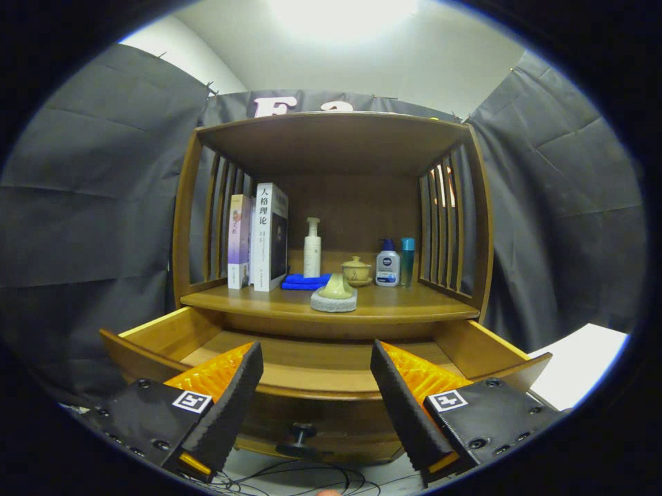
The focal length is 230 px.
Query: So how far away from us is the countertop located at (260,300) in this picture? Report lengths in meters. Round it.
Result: 0.38 m
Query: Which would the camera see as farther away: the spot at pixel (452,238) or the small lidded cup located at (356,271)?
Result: The small lidded cup located at (356,271)
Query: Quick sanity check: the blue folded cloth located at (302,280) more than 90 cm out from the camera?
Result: No
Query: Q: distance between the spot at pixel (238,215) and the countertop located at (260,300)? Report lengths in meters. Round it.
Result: 0.22 m
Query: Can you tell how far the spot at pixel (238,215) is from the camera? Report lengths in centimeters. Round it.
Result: 47 cm
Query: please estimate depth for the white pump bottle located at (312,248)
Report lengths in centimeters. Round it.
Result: 57 cm
